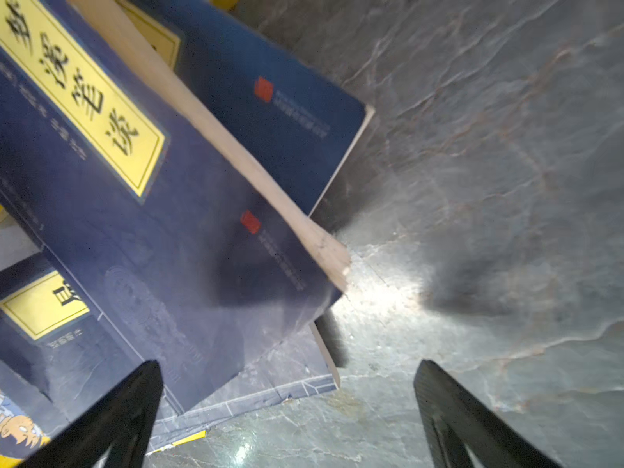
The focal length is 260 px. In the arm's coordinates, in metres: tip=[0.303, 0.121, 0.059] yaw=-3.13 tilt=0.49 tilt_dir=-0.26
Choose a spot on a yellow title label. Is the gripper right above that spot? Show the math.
Yellow title label: at (22, 26)
Going straight down, the gripper lands at: (328, 299)
Offset right in the picture ≈ -0.089 m
Offset up in the picture ≈ 0.107 m
Picture right, in the arm's axes = (cos(yaw), sin(yaw)) = (cos(-3.13), sin(-3.13)) = (-1.000, -0.012)
Picture up, in the arm's axes = (-sin(yaw), cos(yaw)) = (0.012, -1.000)
Move = offset right × picture right + offset up × picture up = -0.089 × (-1.000, -0.012) + 0.107 × (0.012, -1.000) = (0.090, -0.106) m
Goal = tip + move = (0.303, 0.121) + (0.090, -0.106) = (0.393, 0.015) m
Length of the move = √(0.090² + (-0.106)²) = 0.139 m
Lined up (within 0.02 m)? 0.139 ≥ 0.02, so no
